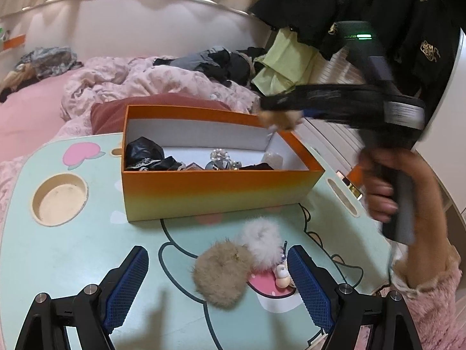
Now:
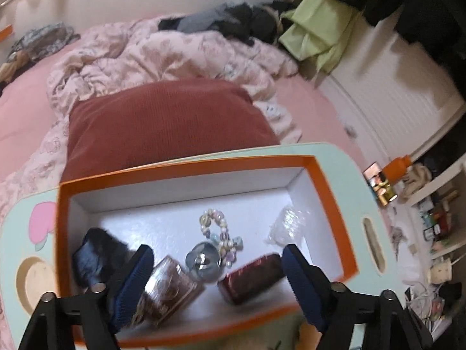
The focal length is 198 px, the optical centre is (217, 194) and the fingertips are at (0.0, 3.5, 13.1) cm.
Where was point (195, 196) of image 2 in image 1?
[206, 142]
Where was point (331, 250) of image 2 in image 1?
[302, 166]
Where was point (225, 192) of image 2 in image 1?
[225, 144]
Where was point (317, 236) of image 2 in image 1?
[291, 164]
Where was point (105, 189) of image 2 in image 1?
[150, 120]
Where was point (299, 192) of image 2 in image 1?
[274, 148]
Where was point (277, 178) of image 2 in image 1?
[259, 140]
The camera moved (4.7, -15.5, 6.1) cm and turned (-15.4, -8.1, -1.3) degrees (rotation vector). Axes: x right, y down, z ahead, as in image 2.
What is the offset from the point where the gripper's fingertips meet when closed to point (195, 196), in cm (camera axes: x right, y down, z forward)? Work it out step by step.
In image 1: (206, 142)
Lens distortion: small
Corrected for the turn = (206, 142) rotated by (15.4, 8.1, 1.3) degrees = (237, 79)
Parallax in y = 79 - 196 = -117 px
Pixels from centre = 79 - 194 = -115 px
Depth = (focal length * move down - pixels from centre * move ahead) / parallax = (198 * (-15.5) - (-115) * 6.1) / (-117) = (-3069 - (-701.5)) / (-117) = -2367.5 / (-117) = 20.2 cm
Right of the camera = (x - centre x) * depth / focal length = (195 - 217) * 20.2 / 198 = -2.2 cm
Down from the camera = (y - centre y) * depth / focal length = (196 - 194) * 20.2 / 198 = 0.2 cm
From the fingertips = (right, down, depth) - fingertips = (-2.2, 0.2, 20.2) - (0.0, 3.5, 13.1) = (-2.2, -3.3, 7.1) cm
Is that point where the fingertips would close? no
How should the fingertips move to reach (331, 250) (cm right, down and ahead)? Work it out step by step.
In image 1: (302, 166)
Lens distortion: too large to triangulate
Depth ~ 16.5 cm
Right of the camera ~ 11.2 cm
Down from the camera ~ 5.4 cm
From the fingertips = (right, down, depth) - fingertips = (11.2, 5.4, 16.5) - (0.0, 3.5, 13.1) = (11.2, 1.9, 3.4) cm
Is that point where the fingertips would close? no
